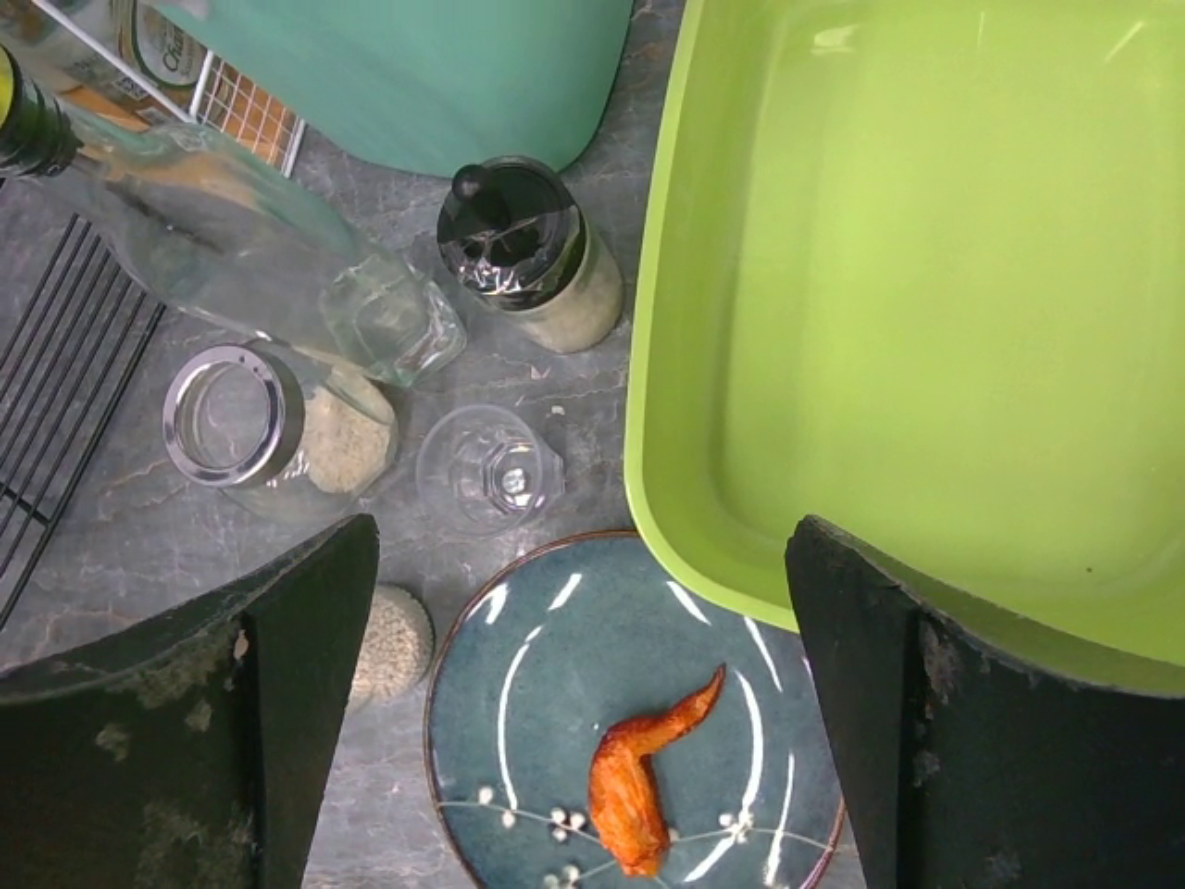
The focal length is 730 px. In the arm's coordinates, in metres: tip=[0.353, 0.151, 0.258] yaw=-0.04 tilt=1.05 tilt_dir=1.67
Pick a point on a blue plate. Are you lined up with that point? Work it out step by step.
Blue plate: pixel (582, 639)
Spot straight below the gripper: (678, 542)
Offset right in the picture ≈ -0.060 m
Offset up in the picture ≈ -0.049 m
Picture right, in the arm's axes = (cos(yaw), sin(yaw)) = (cos(-0.04), sin(-0.04)) = (0.999, -0.040)
Picture up, in the arm's axes = (-sin(yaw), cos(yaw)) = (0.040, 0.999)
Move = offset right * picture right + offset up * picture up = -0.060 * (0.999, -0.040) + (-0.049) * (0.040, 0.999) = (-0.062, -0.047) m
Target = tip + move = (0.353, 0.151) + (-0.062, -0.047) = (0.291, 0.104) m
Distance to move = sqrt((-0.062)^2 + (-0.047)^2) = 0.078 m
Lined up (within 0.02 m)? 0.078 >= 0.02, so no
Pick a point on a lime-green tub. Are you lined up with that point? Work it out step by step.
Lime-green tub: pixel (911, 334)
Spot straight below the gripper: (678, 542)
Offset right in the picture ≈ 0.114 m
Offset up in the picture ≈ 0.104 m
Picture right, in the arm's axes = (cos(yaw), sin(yaw)) = (cos(-0.04), sin(-0.04)) = (0.999, -0.040)
Picture up, in the arm's axes = (-sin(yaw), cos(yaw)) = (0.040, 0.999)
Move = offset right * picture right + offset up * picture up = 0.114 * (0.999, -0.040) + 0.104 * (0.040, 0.999) = (0.118, 0.099) m
Target = tip + move = (0.353, 0.151) + (0.118, 0.099) = (0.471, 0.250) m
Distance to move = sqrt(0.118^2 + 0.099^2) = 0.154 m
Lined up (within 0.02 m)? 0.154 >= 0.02, so no
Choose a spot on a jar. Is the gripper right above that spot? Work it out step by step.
Jar: pixel (282, 430)
Spot straight below the gripper: (678, 542)
Offset right in the picture ≈ -0.176 m
Offset up in the picture ≈ 0.054 m
Picture right, in the arm's axes = (cos(yaw), sin(yaw)) = (cos(-0.04), sin(-0.04)) = (0.999, -0.040)
Picture up, in the arm's axes = (-sin(yaw), cos(yaw)) = (0.040, 0.999)
Move = offset right * picture right + offset up * picture up = -0.176 * (0.999, -0.040) + 0.054 * (0.040, 0.999) = (-0.174, 0.061) m
Target = tip + move = (0.353, 0.151) + (-0.174, 0.061) = (0.179, 0.212) m
Distance to move = sqrt((-0.174)^2 + 0.061^2) = 0.184 m
Lined up (within 0.02 m)? 0.184 >= 0.02, so no
